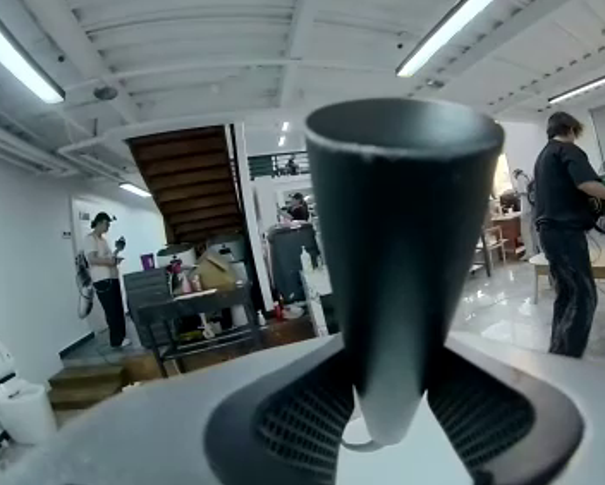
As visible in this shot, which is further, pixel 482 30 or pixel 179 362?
pixel 179 362

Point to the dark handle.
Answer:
[397,239]

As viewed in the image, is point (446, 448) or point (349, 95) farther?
point (349, 95)

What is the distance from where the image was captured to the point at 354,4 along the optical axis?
4.891ft

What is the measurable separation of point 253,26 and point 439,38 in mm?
1493

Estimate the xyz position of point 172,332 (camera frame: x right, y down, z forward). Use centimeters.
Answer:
(-141.1, 96.3, 278.3)

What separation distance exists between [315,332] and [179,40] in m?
3.00

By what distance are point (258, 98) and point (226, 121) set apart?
0.47 meters

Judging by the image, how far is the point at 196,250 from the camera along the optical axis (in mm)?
3996

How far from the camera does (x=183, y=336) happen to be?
2.74m

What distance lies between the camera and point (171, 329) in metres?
2.80

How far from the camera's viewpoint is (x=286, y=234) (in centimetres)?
315.0

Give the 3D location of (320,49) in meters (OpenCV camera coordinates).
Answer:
(0.071, -1.792, 2.064)

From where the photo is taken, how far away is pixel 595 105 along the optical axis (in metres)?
2.45

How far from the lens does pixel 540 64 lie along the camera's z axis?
1978 millimetres

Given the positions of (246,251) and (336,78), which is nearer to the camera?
(336,78)

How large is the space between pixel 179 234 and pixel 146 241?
169.7 cm

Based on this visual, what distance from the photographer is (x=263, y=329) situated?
286.5 centimetres
